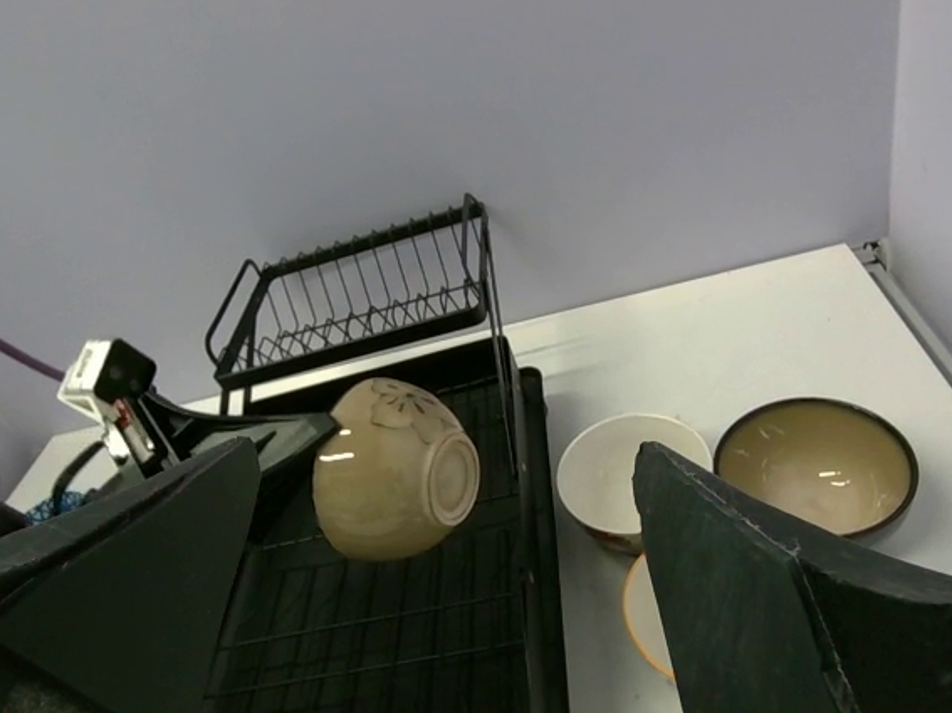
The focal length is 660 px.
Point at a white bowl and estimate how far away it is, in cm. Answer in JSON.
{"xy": [640, 603], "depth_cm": 43.9}
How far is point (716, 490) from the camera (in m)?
0.109
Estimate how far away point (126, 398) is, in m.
0.383
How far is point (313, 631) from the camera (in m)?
0.526
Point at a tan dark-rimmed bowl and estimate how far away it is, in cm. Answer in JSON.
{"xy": [823, 460], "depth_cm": 47.4}
